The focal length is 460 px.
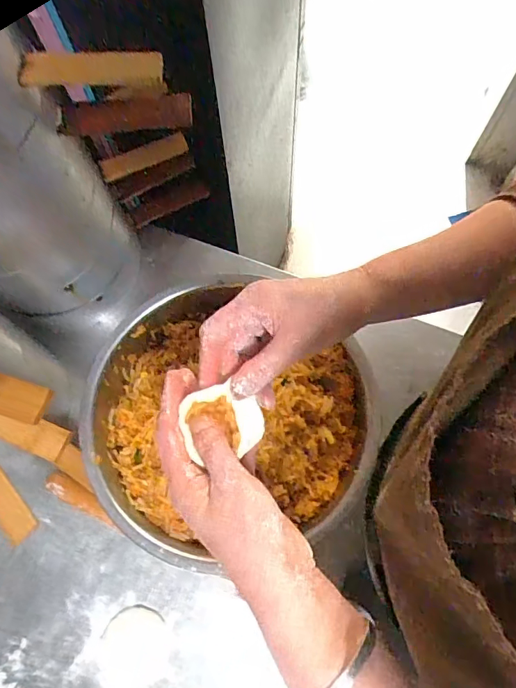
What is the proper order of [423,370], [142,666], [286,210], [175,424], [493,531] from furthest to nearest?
[286,210], [423,370], [142,666], [175,424], [493,531]

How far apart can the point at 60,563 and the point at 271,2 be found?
76.1cm

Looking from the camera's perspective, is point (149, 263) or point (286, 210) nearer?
point (149, 263)

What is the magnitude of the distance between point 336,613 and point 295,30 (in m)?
0.789

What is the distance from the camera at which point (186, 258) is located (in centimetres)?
62.6

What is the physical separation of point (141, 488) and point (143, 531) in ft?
0.146

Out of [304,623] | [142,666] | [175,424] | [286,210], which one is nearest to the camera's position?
[304,623]

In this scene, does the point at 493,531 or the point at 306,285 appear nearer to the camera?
the point at 493,531

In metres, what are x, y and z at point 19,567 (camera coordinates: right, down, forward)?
(-0.266, 0.249, 0.516)

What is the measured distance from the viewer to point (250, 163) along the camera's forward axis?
1161 mm

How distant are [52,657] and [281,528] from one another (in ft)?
1.301

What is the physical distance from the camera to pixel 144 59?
0.328 metres

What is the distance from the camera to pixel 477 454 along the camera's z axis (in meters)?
0.181

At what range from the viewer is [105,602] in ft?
1.650

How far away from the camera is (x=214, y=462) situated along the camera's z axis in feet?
0.892

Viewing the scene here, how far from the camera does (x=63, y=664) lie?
0.486m

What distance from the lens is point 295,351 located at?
0.961 ft

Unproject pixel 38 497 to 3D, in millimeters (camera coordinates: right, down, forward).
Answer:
(-251, 176, 532)

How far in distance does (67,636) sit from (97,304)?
0.369 meters

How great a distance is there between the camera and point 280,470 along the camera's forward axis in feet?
1.451

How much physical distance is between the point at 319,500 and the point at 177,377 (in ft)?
0.755

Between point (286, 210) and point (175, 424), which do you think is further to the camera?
point (286, 210)

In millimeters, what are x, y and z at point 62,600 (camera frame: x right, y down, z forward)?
(-212, 279, 505)
